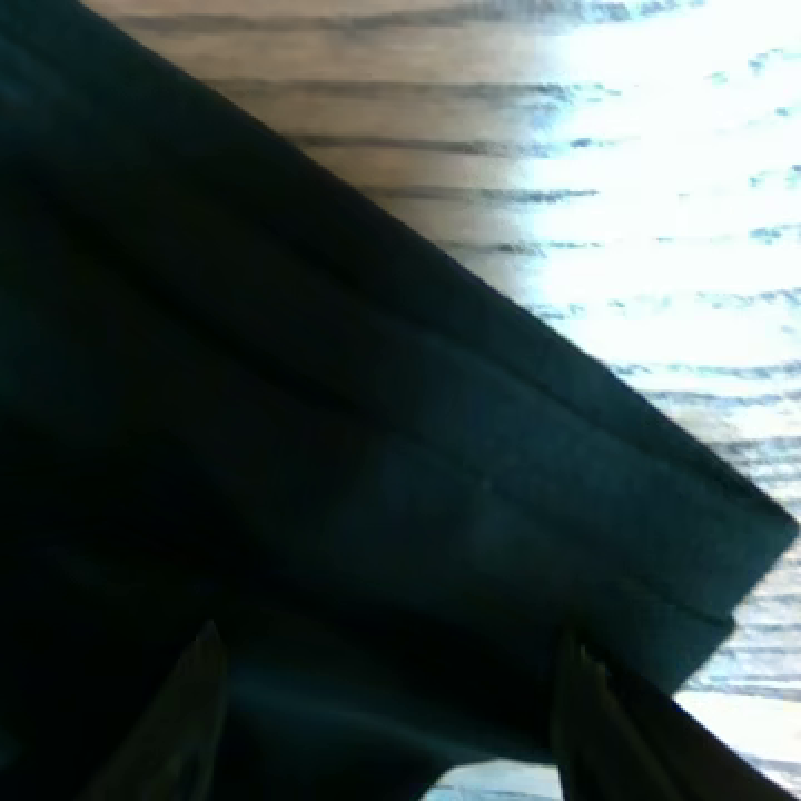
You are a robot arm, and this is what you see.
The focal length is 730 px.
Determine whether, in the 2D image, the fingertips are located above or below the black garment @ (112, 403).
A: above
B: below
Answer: B: below
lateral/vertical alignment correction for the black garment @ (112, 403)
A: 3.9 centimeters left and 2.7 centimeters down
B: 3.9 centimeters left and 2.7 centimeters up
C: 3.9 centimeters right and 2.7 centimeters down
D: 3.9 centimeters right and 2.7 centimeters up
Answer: B: 3.9 centimeters left and 2.7 centimeters up
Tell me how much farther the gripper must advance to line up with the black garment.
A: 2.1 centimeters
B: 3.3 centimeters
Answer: A: 2.1 centimeters
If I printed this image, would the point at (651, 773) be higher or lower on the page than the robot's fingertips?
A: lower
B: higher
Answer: A: lower
